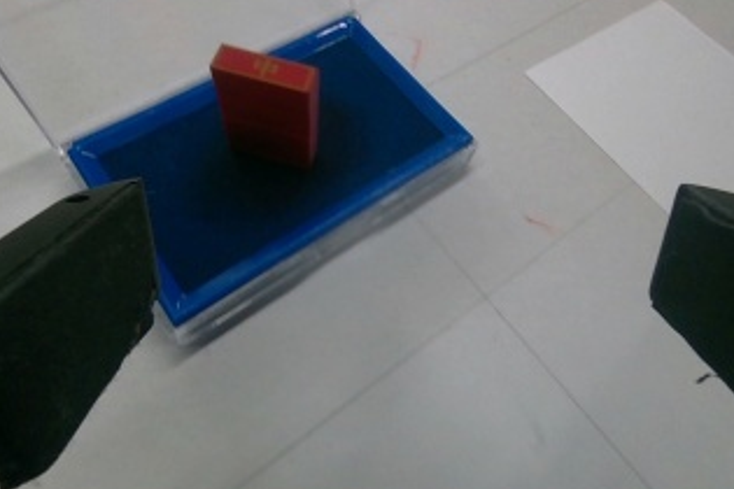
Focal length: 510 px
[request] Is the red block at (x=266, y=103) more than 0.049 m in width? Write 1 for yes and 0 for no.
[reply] 0
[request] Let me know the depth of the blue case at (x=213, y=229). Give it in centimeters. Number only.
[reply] 17.7
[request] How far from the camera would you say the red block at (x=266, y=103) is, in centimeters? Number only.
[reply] 16.6
